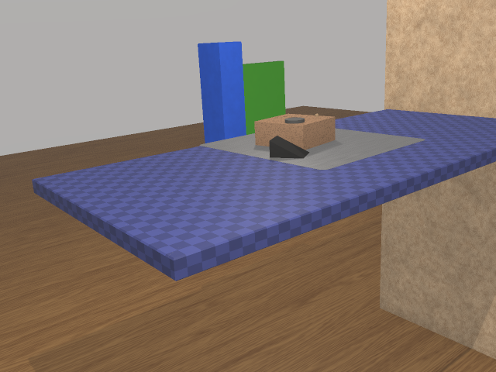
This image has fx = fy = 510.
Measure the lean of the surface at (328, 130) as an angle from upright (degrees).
0
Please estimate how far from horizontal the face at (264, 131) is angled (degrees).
90
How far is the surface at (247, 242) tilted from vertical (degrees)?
0
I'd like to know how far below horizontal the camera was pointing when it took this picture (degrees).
16
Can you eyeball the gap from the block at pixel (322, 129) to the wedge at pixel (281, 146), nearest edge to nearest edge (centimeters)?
1.6
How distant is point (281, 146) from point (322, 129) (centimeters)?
15.3
